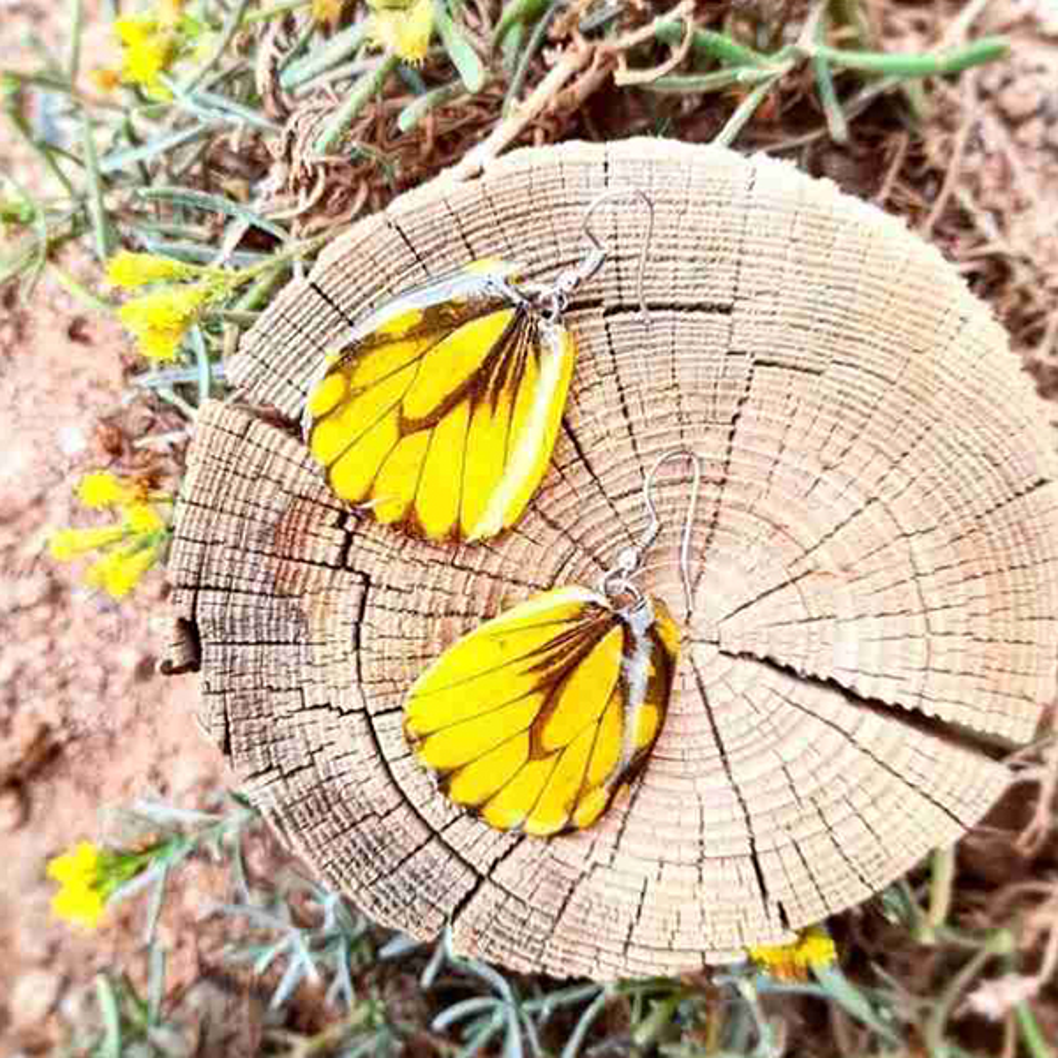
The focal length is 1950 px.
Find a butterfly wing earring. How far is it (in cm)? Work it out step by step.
Location: (552, 697)
Opposite edges: (457, 803), (700, 468)
Size in pixels = sqrt((700 - 457)^2 + (803 - 468)^2) = 414 px
Real size ≈ 5.2 cm
Depth = focal length * real size / size in pixels = 1950 * 5.2 / 414 = 24.5 cm
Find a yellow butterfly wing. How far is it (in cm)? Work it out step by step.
Location: (445, 406)
Opposite edges: (364, 501), (526, 307)
Size in pixels = sqrt((526 - 364)^2 + (501 - 307)^2) = 253 px
Real size ≈ 3.2 cm
Depth = focal length * real size / size in pixels = 1950 * 3.2 / 253 = 24.7 cm
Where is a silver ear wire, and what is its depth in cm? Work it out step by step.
Location: (651, 533)
Opposite edges: (633, 603), (692, 450)
Size in pixels = sqrt((692 - 633)^2 + (603 - 450)^2) = 164 px
Real size ≈ 2.1 cm
Depth = focal length * real size / size in pixels = 1950 * 2.1 / 164 = 25.0 cm
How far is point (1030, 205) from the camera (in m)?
0.312
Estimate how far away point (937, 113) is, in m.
0.311
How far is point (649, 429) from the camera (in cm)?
25.0
